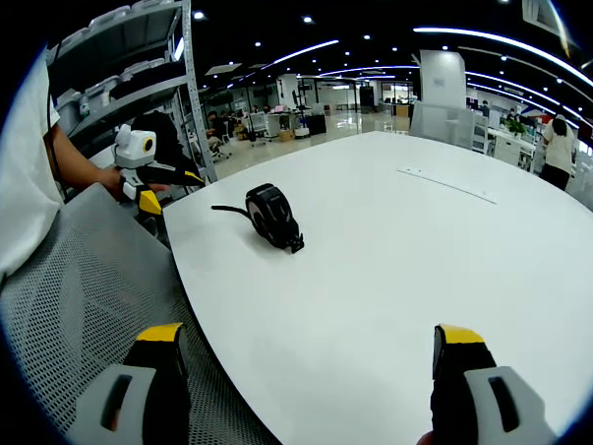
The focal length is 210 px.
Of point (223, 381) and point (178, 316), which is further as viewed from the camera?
point (178, 316)

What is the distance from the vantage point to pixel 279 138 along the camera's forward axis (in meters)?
4.751

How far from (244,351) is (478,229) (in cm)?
41.4

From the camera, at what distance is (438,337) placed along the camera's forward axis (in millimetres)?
80

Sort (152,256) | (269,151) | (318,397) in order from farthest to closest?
(269,151) → (152,256) → (318,397)

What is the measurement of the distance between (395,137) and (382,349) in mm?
1044

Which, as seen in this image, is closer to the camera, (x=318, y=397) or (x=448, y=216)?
(x=318, y=397)

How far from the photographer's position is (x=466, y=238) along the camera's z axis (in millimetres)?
263

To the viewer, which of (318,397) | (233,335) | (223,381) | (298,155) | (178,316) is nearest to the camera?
(318,397)

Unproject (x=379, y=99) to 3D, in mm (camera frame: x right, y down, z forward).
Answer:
(2483, -3796, 5267)

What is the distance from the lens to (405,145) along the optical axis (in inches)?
30.72

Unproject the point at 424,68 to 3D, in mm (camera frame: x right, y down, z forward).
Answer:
(3164, -3969, 3455)

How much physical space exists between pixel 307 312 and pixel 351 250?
117mm

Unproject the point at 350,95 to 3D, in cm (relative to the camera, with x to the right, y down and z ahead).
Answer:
(157.3, -383.8, 528.4)

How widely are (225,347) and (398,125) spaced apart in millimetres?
5740

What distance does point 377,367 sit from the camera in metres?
0.149

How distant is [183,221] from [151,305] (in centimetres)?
29.8

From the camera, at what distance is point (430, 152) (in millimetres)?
685

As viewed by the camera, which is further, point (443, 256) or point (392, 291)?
point (443, 256)

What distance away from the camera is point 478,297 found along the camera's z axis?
17.4 centimetres

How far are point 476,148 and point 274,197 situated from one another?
230.5 centimetres

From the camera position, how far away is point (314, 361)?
167mm

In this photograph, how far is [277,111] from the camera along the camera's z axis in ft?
15.967
